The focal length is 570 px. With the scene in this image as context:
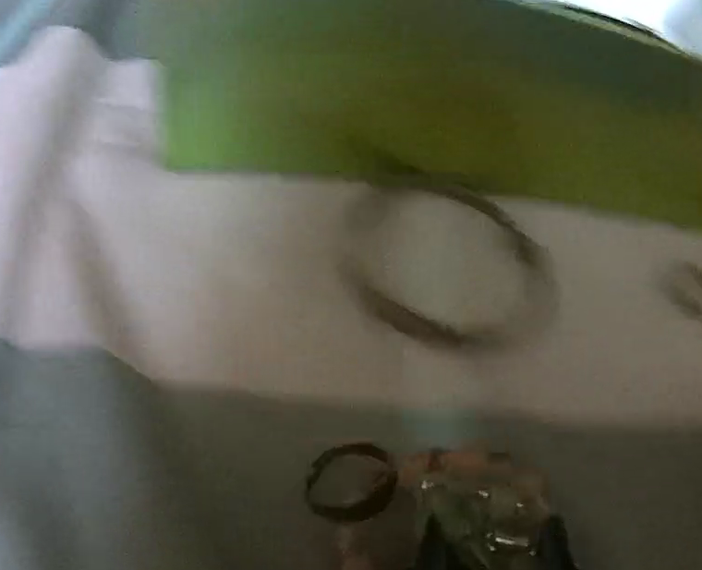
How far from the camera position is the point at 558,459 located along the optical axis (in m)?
0.13

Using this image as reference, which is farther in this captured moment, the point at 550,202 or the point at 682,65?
the point at 550,202

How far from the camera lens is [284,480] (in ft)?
0.41

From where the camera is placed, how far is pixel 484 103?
0.15 metres

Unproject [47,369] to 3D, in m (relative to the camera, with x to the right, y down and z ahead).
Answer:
(-0.078, 0.017, 0.129)

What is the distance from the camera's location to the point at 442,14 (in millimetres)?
129

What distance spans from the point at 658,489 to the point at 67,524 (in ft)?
0.50

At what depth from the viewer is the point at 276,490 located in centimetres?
12.2

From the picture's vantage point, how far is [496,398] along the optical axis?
0.14 metres

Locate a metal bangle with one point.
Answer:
(450, 263)

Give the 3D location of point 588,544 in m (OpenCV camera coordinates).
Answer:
(0.057, 0.064, 0.120)

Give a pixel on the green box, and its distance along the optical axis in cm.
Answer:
(490,89), 14.9 cm

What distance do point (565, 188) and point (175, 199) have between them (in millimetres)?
125

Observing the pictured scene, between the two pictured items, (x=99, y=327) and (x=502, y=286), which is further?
(x=502, y=286)

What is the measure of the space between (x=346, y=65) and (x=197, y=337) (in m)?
0.08

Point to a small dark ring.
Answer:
[350, 484]

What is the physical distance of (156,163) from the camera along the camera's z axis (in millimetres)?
174

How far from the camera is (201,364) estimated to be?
0.14 m

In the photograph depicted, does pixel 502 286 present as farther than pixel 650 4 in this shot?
No

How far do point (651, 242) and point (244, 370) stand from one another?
0.484 ft
